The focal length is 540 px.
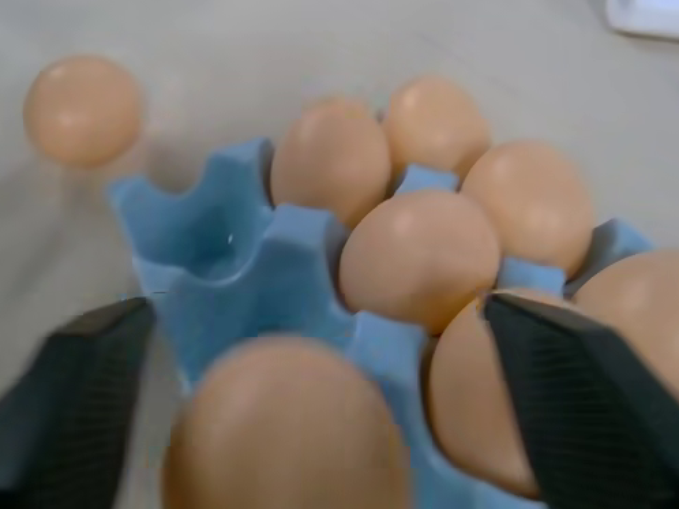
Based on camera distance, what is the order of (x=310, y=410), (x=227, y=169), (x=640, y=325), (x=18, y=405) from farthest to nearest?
(x=227, y=169) → (x=640, y=325) → (x=310, y=410) → (x=18, y=405)

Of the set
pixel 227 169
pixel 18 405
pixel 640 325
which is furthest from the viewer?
pixel 227 169

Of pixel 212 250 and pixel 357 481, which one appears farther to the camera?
pixel 212 250

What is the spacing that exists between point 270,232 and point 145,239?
41mm

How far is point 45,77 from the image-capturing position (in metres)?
0.196

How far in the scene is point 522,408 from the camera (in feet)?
0.298

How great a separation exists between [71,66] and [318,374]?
17.7 cm

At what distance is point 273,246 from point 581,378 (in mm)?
101

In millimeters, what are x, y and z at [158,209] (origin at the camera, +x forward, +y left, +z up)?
(171, 59, 15)

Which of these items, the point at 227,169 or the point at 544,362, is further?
the point at 227,169

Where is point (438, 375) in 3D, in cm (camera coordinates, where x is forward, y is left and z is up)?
(12.9, -2.3, -2.9)

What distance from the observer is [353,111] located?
0.602 ft

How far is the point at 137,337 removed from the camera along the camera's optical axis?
0.284 ft

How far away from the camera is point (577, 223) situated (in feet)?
0.554

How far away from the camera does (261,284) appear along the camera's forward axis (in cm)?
15.8

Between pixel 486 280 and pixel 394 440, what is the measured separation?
0.223 ft

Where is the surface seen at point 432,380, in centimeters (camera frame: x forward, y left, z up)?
(13.1, -2.2, -3.0)

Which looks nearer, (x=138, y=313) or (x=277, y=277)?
(x=138, y=313)

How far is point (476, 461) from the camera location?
118mm

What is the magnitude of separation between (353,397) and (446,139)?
128mm

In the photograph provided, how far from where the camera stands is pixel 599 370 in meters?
0.071

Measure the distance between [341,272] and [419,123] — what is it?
0.069m

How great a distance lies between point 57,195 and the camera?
0.670ft
